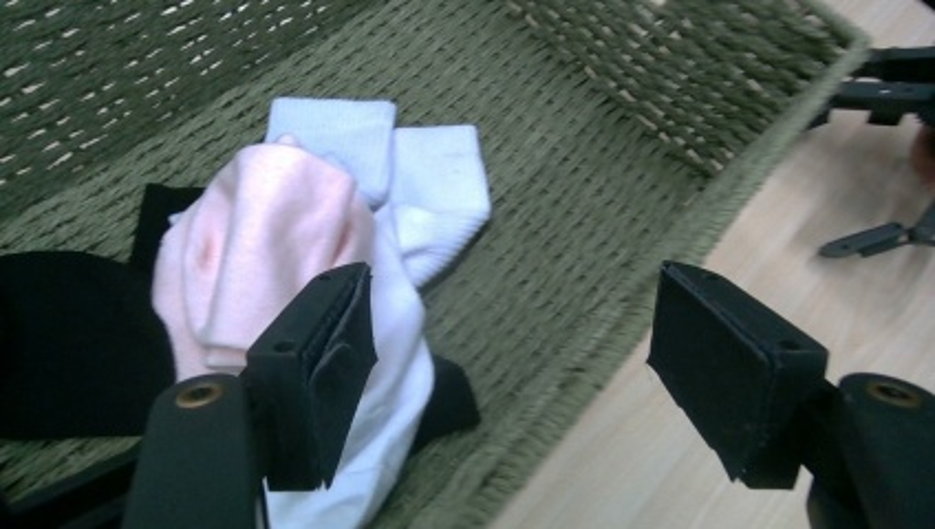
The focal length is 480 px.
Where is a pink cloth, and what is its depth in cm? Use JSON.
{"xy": [276, 225], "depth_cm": 17.5}
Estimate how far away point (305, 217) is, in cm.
18.2
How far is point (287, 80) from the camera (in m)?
0.285
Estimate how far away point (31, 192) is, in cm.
23.9
